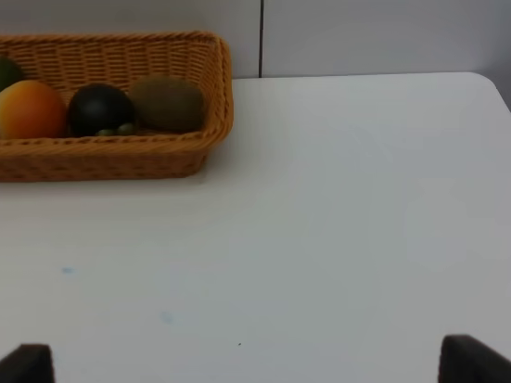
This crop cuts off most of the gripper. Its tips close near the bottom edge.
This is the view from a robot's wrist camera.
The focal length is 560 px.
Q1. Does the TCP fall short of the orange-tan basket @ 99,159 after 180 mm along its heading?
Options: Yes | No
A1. Yes

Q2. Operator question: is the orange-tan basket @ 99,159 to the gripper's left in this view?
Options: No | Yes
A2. Yes

